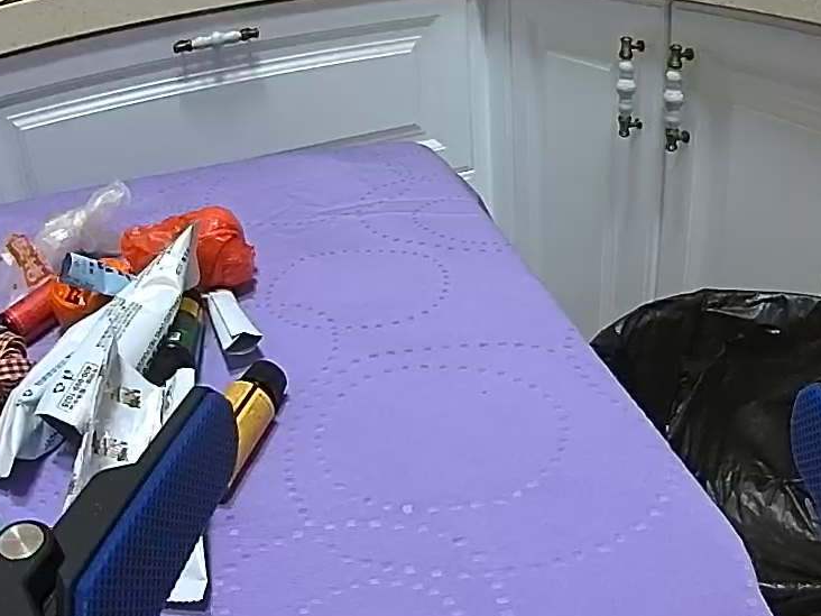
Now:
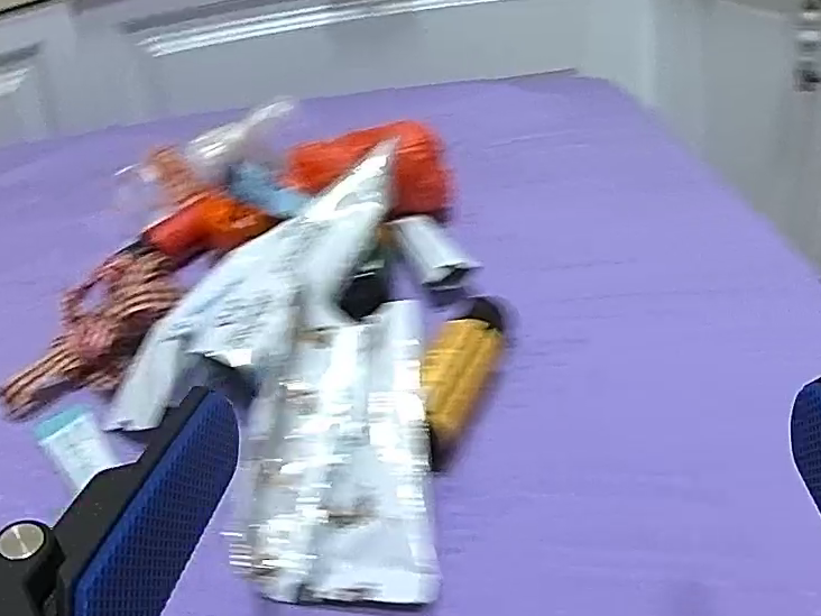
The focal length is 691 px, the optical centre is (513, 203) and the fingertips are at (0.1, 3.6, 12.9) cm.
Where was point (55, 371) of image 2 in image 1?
out of view
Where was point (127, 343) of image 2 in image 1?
out of view
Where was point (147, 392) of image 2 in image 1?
[6, 448]
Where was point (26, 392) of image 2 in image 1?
out of view
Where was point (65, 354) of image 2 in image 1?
out of view
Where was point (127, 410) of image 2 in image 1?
out of view
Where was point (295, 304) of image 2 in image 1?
[109, 374]
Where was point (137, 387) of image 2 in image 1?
out of view
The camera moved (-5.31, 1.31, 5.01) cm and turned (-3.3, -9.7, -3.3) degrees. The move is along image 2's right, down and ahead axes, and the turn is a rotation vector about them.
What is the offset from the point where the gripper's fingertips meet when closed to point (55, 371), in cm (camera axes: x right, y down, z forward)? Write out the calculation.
In image 1: out of view, so can't triangulate
Depth ≈ 22.5 cm
Right of the camera ≈ -18.3 cm
Down from the camera ≈ 6.7 cm
From the fingertips = (right, down, depth) - fingertips = (-18.3, 6.7, 22.5) - (0.1, 3.6, 12.9) = (-18.4, 3.1, 9.6) cm
Is that point where the fingertips would close? no
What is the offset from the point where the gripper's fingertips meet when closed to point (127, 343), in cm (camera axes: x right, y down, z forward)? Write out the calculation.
In image 1: out of view, so can't triangulate
Depth ≈ 24.8 cm
Right of the camera ≈ -15.9 cm
Down from the camera ≈ 5.8 cm
From the fingertips = (right, down, depth) - fingertips = (-15.9, 5.8, 24.8) - (0.1, 3.6, 12.9) = (-16.0, 2.2, 11.9) cm
Is that point where the fingertips would close? no
